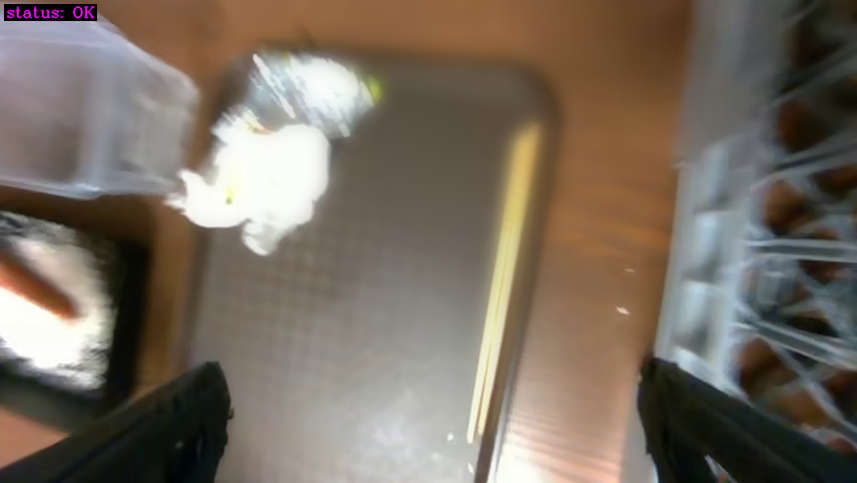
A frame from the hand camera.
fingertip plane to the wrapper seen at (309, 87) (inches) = 11.4
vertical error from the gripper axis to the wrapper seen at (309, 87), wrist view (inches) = up by 1.5
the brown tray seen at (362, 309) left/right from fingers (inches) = left by 2.1
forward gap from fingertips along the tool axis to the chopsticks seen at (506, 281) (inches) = 8.6
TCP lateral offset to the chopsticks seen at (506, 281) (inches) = right by 2.4
